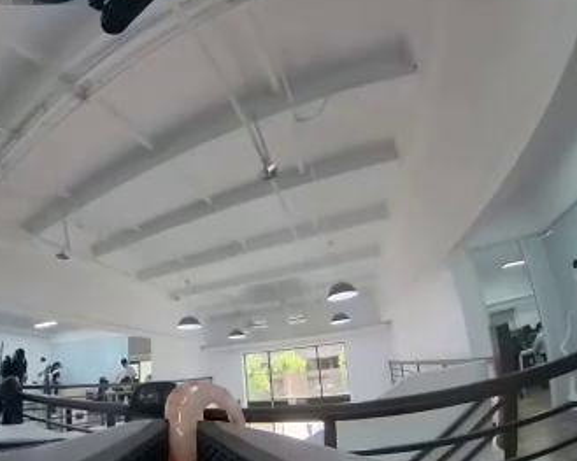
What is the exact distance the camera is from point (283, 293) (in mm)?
6511

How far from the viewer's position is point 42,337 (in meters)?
3.714

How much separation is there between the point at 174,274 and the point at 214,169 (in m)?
3.020

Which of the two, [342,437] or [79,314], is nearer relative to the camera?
[342,437]

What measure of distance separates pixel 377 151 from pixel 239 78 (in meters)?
2.174

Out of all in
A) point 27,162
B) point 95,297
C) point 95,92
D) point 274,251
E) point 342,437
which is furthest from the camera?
point 274,251

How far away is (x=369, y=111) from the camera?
3175mm

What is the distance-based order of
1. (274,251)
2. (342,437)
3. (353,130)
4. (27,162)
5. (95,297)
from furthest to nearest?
(274,251) > (95,297) > (353,130) > (27,162) > (342,437)

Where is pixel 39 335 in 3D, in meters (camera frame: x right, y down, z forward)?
(-5.208, 2.126, 3.661)

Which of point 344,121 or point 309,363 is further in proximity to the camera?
point 309,363

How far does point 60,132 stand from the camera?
202.5 cm

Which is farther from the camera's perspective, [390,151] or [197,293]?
[197,293]

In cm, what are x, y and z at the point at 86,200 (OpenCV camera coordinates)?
(-247.7, -50.2, 274.5)

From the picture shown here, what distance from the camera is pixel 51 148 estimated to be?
2100 mm

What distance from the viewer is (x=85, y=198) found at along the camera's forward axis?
2752 millimetres

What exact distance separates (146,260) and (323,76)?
15.172ft

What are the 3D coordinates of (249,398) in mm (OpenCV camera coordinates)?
(-705, 4078, 5703)

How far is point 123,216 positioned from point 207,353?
4381mm

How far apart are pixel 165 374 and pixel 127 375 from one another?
93.0cm

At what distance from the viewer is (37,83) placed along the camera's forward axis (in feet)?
4.711

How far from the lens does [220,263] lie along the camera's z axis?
17.925 ft

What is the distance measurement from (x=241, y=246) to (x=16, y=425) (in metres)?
4.576

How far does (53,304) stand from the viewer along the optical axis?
3.132 meters
